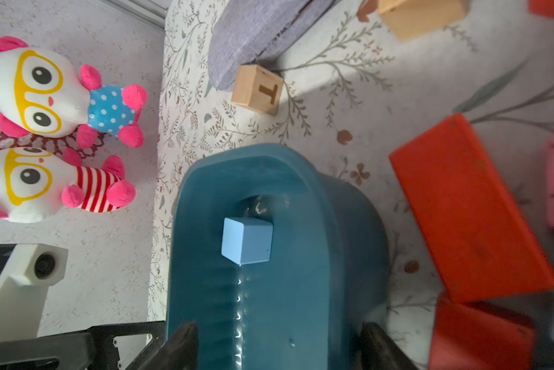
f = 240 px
Input: Let's figure out how wide the tan cube at (257, 92) is.
Output: 40 mm.
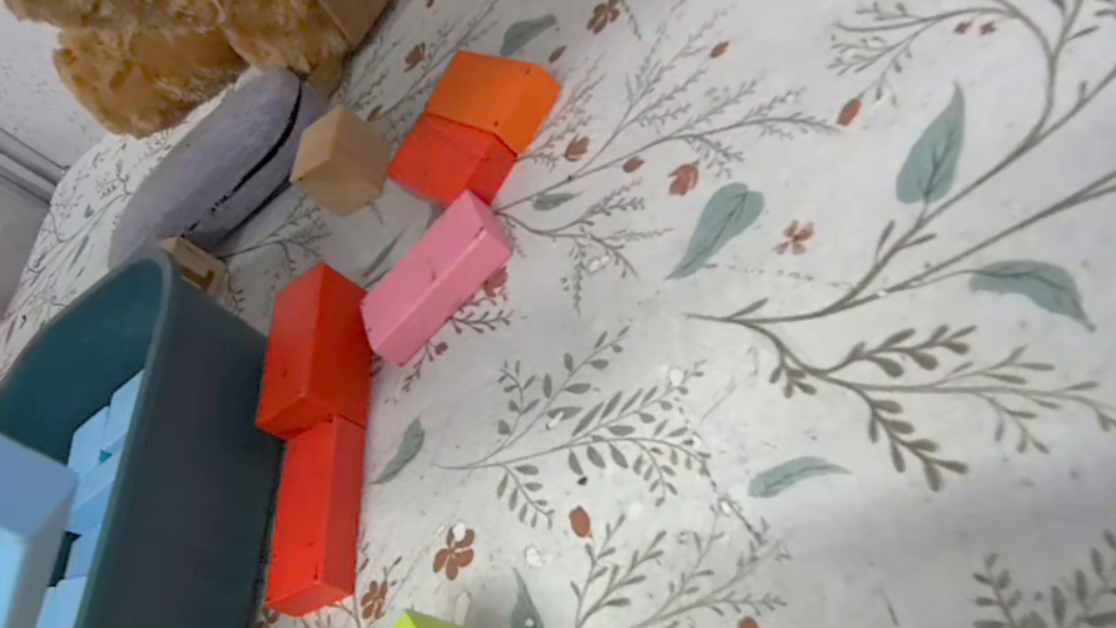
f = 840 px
Input: Let's figure out how wide the red cube at (316, 362) is.
Output: 39 mm.
